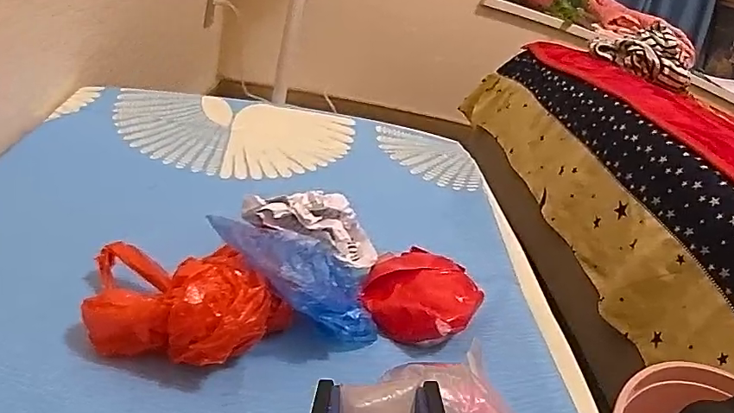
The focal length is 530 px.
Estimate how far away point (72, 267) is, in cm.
30.4
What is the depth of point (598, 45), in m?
0.973
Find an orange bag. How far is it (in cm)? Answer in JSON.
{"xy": [180, 309], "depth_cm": 23.6}
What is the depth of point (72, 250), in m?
0.318
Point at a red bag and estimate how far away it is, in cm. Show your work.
Position in the image: (424, 295)
Endpoints: (370, 269), (466, 327)
Span in pixels = √((466 - 370)² + (327 - 269)²) = 112 px
Actual span ≈ 7.4 cm
Distance from the camera = focal length × actual span / span in pixels = 530 × 7.4 / 112 = 35.0 cm
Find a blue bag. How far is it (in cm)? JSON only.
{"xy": [307, 274], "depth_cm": 27.5}
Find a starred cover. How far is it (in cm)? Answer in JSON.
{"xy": [725, 237], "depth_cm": 47.5}
